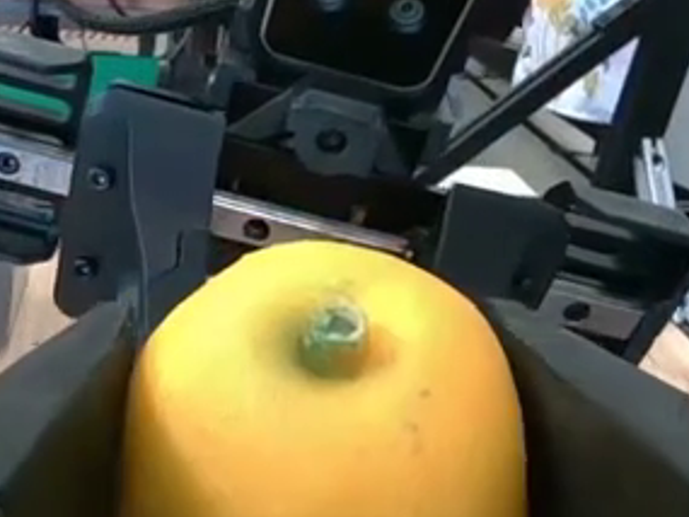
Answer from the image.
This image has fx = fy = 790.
- Is the spot at (102, 501) or is the spot at (608, 329) the farther one from the camera? Answer in a sentence.
- The spot at (608, 329) is further away.
- Based on this photo, what's the distance between the spot at (663, 479) and the spot at (284, 375) in centimeters? Roughly is fine. Answer in a sentence.
- It's about 4 cm.
- What's the distance from my viewpoint to the spot at (88, 327) in centimeters? Roughly is fine. Tell me briefly.
- 9 cm.
